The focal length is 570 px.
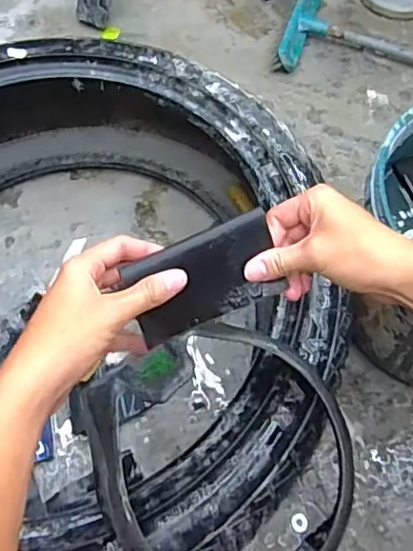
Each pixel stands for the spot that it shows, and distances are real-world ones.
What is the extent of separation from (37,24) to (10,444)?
1009 millimetres

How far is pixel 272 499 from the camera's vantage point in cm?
56.0

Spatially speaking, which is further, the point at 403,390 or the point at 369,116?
the point at 369,116

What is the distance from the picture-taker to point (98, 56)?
0.749 metres

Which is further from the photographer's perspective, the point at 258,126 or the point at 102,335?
the point at 258,126

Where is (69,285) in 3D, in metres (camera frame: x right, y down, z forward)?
(-0.089, 0.003, 0.389)

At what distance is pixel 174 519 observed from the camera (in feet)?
1.756

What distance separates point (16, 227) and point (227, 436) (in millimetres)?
533

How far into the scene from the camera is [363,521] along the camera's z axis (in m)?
0.774

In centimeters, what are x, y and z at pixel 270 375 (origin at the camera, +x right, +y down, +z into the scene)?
(6.5, 9.3, 59.1)

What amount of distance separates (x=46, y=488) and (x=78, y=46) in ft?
1.877

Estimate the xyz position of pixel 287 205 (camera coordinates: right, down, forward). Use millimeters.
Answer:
(62, -55, 429)

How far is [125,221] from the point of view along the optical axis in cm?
93.6

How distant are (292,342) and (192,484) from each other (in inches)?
6.29

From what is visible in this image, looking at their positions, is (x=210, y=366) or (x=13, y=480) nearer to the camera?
(x=13, y=480)

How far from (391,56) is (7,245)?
81.8 centimetres

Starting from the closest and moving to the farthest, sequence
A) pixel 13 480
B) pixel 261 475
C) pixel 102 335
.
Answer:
pixel 13 480, pixel 102 335, pixel 261 475

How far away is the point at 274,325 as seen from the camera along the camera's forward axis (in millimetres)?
623

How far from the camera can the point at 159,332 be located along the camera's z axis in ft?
1.386

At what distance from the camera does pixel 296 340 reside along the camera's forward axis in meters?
0.603

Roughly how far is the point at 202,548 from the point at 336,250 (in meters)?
0.295

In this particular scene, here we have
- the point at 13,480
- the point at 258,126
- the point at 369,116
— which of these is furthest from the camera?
the point at 369,116

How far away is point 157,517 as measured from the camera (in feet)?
1.762
